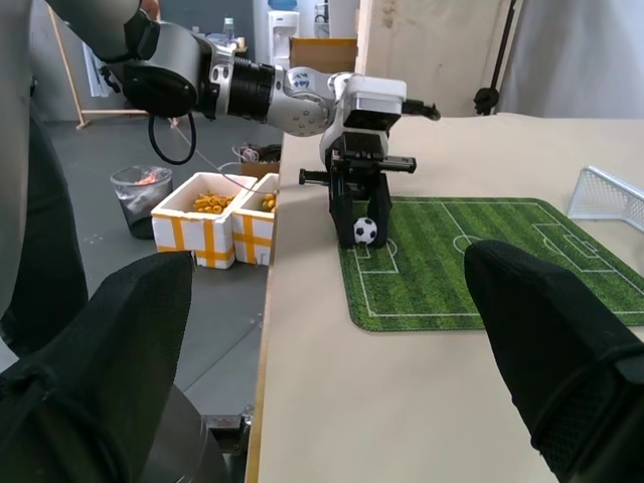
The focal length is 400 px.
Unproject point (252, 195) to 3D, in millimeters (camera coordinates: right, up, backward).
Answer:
(-246, 169, -1526)

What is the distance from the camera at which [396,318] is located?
10.40 inches

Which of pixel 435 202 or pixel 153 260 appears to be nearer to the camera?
pixel 153 260

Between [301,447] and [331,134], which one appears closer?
[301,447]

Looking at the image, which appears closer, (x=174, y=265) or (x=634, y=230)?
(x=174, y=265)

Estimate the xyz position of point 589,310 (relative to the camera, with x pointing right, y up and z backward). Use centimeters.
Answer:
(4.6, -1.2, -6.5)

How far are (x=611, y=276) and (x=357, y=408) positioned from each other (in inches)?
9.68

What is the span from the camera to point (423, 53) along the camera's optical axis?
1160 millimetres

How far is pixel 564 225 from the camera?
383 millimetres

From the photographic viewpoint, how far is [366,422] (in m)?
0.20

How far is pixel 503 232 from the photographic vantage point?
36.8 cm

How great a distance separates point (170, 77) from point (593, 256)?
398 mm

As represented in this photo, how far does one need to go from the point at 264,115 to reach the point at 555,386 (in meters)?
0.39

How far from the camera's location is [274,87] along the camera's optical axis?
1.288 ft

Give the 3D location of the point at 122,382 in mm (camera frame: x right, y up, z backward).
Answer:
(-31, -23, -62)

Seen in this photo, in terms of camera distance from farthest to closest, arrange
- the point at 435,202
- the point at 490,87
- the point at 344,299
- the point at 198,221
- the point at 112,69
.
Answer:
the point at 198,221 > the point at 490,87 > the point at 435,202 > the point at 112,69 > the point at 344,299

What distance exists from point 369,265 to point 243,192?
1.32 m

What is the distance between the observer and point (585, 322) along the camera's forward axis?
0.06 m

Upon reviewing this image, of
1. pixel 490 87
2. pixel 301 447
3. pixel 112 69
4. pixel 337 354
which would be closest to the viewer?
pixel 301 447

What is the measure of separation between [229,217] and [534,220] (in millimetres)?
1155

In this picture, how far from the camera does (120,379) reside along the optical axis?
0.06 metres

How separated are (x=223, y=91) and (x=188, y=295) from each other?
329 millimetres

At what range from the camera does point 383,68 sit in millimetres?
1181
